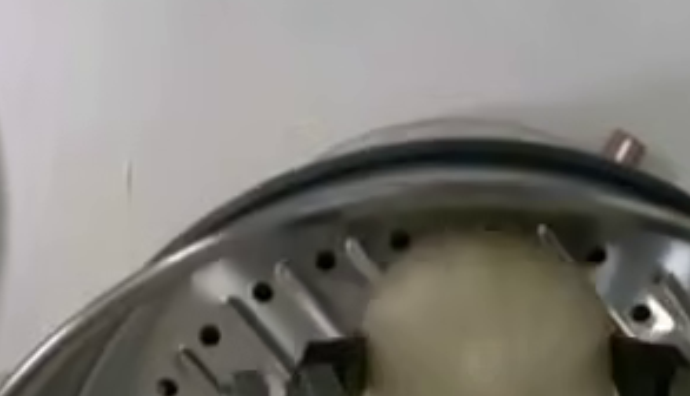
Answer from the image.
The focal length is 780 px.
- depth of the cream-white smooth dough bun at 483,324: 216 mm.
- depth of the surface at 399,64: 385 mm.
- the surface at 102,281 to the cream-white smooth dough bun at 483,324 straight line: 258 mm.
- farther-by the surface at 102,281 vs the surface at 314,206: 191 mm.
- Euclidean distance the surface at 257,175 to the surface at 399,64: 90 mm.
- foreground pick, the surface at 257,175 vs the surface at 418,368: The surface at 418,368.
